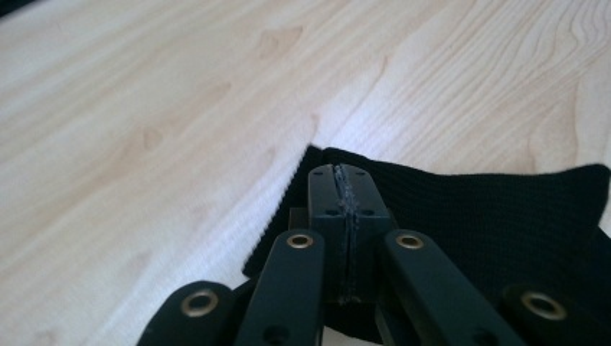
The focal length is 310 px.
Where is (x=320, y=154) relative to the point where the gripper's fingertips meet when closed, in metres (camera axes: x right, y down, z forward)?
(-0.001, -0.018, 0.060)

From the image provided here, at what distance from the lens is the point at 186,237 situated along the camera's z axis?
6.22 inches

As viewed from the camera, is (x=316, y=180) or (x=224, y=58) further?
(x=224, y=58)

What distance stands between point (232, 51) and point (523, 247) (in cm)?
20.0

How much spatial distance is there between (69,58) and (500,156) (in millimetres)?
287

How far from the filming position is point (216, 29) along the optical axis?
0.225 meters

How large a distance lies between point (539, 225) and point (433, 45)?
0.429 feet

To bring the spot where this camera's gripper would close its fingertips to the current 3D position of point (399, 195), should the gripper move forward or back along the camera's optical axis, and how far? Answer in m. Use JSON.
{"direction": "forward", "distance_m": 0.043}

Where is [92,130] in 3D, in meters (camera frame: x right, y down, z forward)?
(-0.131, -0.026, 0.191)

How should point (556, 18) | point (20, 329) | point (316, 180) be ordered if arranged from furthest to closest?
point (556, 18) > point (20, 329) > point (316, 180)

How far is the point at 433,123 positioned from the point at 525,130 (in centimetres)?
5.0

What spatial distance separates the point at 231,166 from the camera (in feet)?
0.573

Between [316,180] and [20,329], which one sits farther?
[20,329]

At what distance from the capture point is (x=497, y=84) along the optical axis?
189 mm

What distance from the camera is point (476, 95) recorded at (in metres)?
0.186

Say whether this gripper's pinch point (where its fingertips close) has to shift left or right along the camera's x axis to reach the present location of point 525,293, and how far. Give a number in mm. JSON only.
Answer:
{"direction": "right", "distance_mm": 31}

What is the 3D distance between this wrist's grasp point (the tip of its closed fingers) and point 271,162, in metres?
0.069

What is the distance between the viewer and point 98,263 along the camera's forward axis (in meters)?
0.155

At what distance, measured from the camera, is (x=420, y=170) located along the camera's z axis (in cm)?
16.4

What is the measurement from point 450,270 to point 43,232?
19.5cm

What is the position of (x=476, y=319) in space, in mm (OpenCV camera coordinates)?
(28, 24, 51)

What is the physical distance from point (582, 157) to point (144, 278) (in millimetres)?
233

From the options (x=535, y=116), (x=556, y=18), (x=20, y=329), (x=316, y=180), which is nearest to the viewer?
(x=316, y=180)

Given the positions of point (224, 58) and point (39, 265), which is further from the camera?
point (224, 58)

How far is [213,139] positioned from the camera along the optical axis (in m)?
0.183

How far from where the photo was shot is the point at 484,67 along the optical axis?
19.6 centimetres

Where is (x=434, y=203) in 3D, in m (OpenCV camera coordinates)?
(0.062, 0.015, 0.152)
